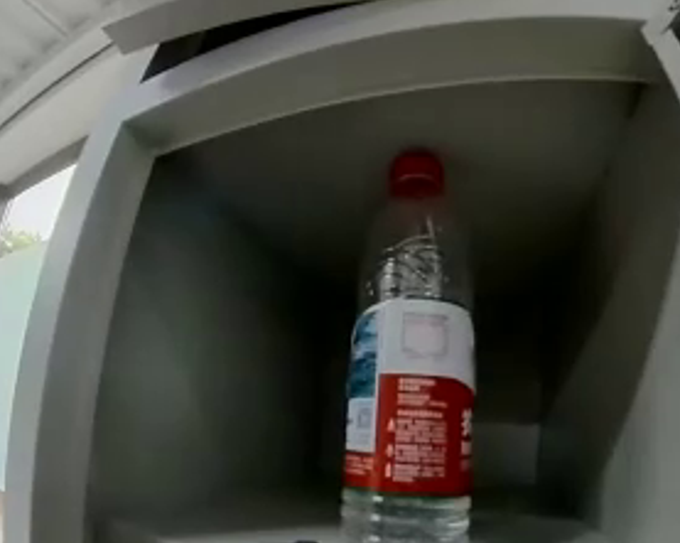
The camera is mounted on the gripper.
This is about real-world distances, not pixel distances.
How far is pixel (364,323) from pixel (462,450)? About 7.7 cm
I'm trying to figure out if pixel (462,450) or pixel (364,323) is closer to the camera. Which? Pixel (462,450)
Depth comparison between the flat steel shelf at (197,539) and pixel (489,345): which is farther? Pixel (489,345)
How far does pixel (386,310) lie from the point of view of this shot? About 17.8 cm
